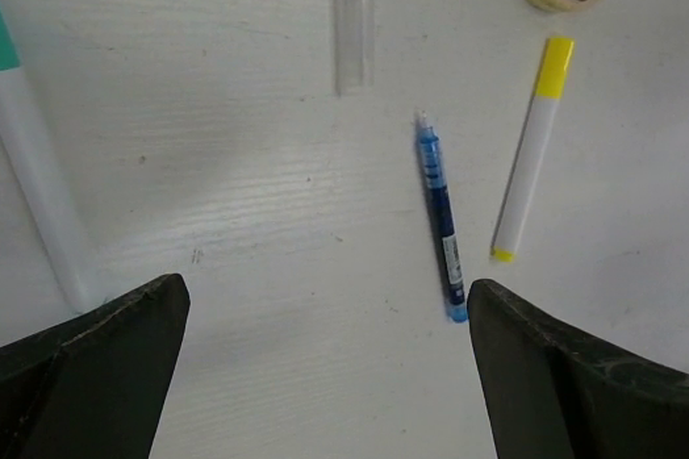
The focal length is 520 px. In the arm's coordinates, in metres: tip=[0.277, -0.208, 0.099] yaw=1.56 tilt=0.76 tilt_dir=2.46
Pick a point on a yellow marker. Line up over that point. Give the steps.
Yellow marker: at (559, 48)
Where the gripper would land: (234, 217)
Offset right in the picture ≈ 0.171 m
Offset up in the picture ≈ 0.069 m
Picture right, in the arm's axes = (cos(yaw), sin(yaw)) = (cos(1.56), sin(1.56)) = (0.011, 1.000)
Picture up, in the arm's axes = (-sin(yaw), cos(yaw)) = (-1.000, 0.011)
Move = offset right × picture right + offset up × picture up = 0.171 × (0.011, 1.000) + 0.069 × (-1.000, 0.011) = (-0.067, 0.172) m
New position = tip + move = (0.277, -0.208) + (-0.067, 0.172) = (0.210, -0.036) m
Distance to move = √((-0.067)² + 0.172²) = 0.185 m
Lined up to begin with (within 0.02 m)? 0.185 ≥ 0.02, so no
